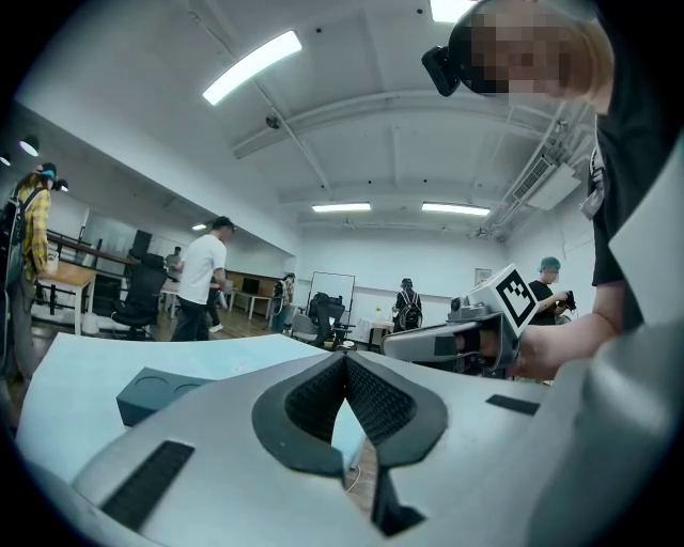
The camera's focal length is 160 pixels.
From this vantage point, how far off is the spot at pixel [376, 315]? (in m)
3.87 m
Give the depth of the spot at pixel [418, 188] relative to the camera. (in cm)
290 cm
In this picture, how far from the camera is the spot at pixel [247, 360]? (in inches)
24 in
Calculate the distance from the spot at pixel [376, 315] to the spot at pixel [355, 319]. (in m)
0.57 m
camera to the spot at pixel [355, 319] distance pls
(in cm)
407 cm
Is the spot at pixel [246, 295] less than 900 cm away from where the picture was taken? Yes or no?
yes
